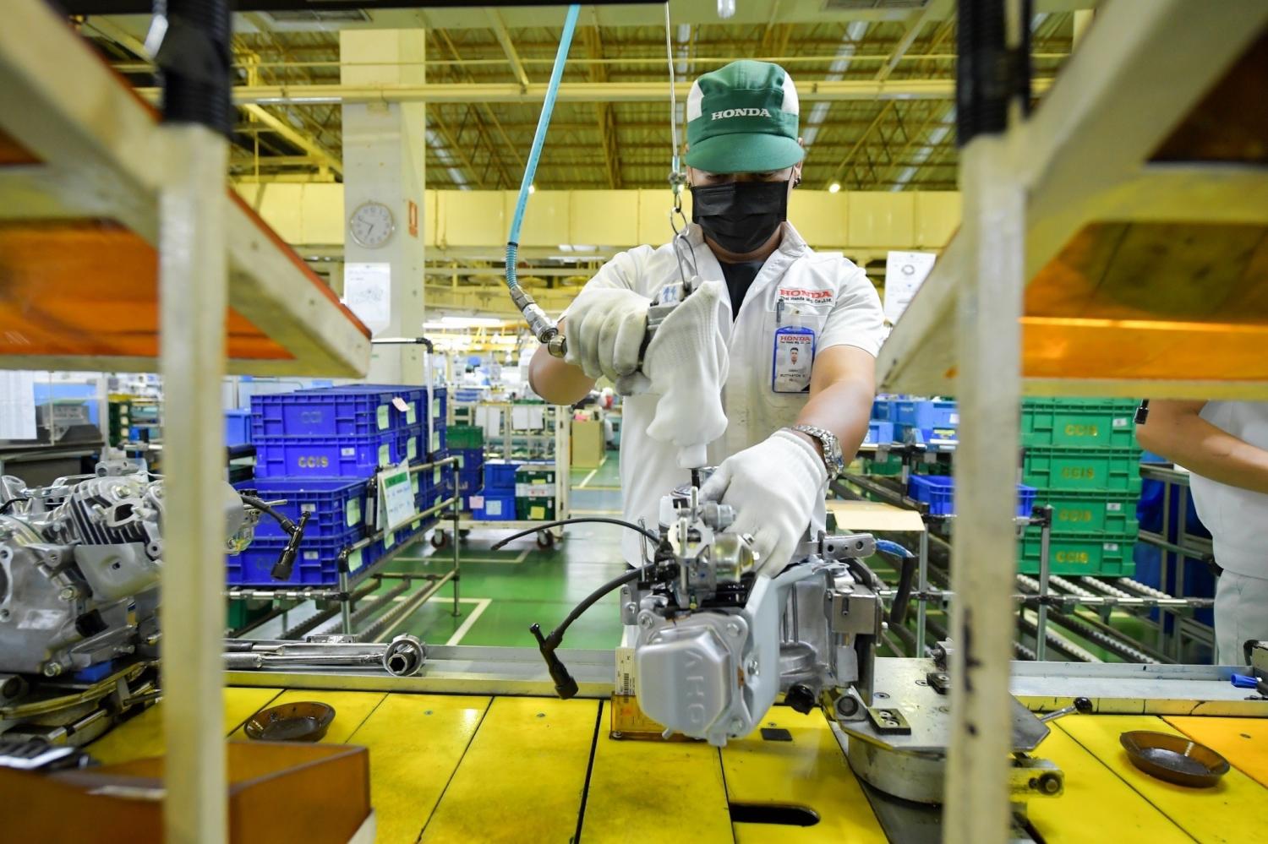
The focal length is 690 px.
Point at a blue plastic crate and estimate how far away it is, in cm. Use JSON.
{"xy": [325, 413], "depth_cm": 221.8}
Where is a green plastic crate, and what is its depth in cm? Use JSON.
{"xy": [1079, 423], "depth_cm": 258.0}
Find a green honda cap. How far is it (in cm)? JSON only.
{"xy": [743, 119], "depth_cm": 97.3}
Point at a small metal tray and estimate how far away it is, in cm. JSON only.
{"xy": [1174, 758], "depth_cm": 87.0}
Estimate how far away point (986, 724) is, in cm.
43.6
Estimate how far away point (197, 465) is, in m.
0.446
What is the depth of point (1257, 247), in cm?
49.8
